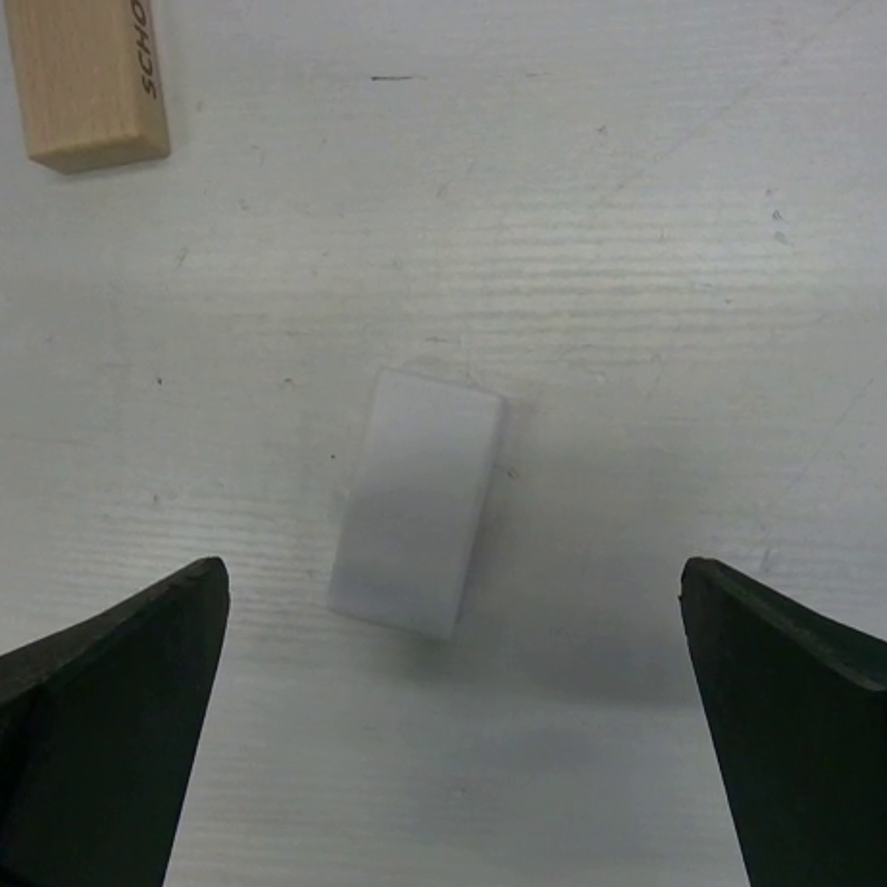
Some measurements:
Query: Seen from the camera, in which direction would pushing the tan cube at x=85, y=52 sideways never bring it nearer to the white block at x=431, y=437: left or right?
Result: left
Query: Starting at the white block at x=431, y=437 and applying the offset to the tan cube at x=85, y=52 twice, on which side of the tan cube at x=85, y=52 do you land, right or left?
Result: left
